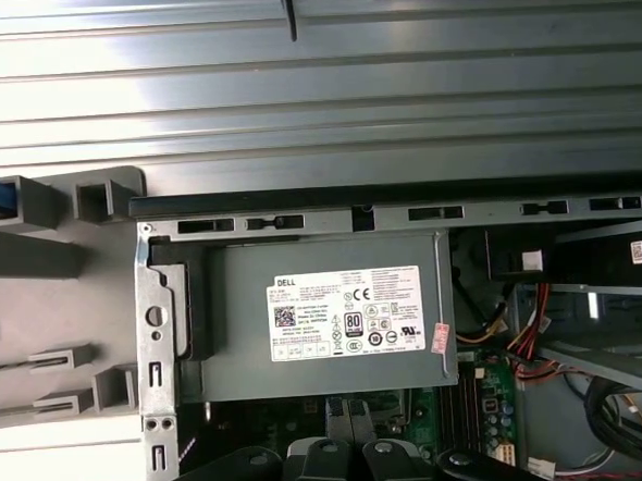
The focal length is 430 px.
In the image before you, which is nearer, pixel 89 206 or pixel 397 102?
pixel 89 206

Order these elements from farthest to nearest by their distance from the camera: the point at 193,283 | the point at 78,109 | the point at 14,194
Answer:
the point at 78,109 → the point at 14,194 → the point at 193,283

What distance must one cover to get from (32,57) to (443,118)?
1.211 ft

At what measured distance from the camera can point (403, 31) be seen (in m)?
0.39

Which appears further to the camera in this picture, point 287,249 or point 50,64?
point 50,64

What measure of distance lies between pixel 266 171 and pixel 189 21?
0.15m

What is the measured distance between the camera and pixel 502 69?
0.39 m

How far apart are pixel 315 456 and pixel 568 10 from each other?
0.46 meters

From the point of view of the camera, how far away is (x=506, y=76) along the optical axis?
39.0 cm

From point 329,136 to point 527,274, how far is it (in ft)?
0.71

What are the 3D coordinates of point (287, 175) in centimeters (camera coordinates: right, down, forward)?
(-2.9, -5.6, 37.9)

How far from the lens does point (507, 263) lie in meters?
0.22

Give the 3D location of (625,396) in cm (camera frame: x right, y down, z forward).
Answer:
(22.6, 11.6, 31.3)

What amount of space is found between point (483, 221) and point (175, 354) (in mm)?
161

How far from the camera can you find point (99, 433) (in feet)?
1.18

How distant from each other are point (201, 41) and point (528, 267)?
1.086ft

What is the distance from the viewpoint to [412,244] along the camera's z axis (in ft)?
0.72

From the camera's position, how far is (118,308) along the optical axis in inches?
14.18

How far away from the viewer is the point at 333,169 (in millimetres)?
380

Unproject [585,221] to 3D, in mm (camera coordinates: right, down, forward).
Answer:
(135, -10, 217)

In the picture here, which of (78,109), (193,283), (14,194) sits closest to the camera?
(193,283)

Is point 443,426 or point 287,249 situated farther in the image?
point 443,426

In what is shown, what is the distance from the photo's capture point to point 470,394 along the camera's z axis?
0.34 meters
